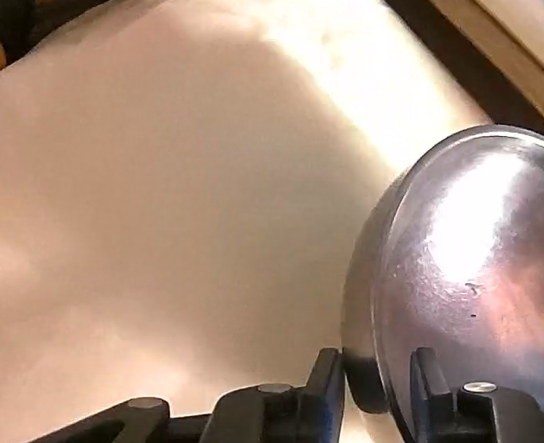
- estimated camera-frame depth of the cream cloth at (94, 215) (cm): 18.1
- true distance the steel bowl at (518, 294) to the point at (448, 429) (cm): 9.4
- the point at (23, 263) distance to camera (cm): 16.2
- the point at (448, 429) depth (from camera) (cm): 9.9
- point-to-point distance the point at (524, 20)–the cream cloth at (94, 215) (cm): 17.2
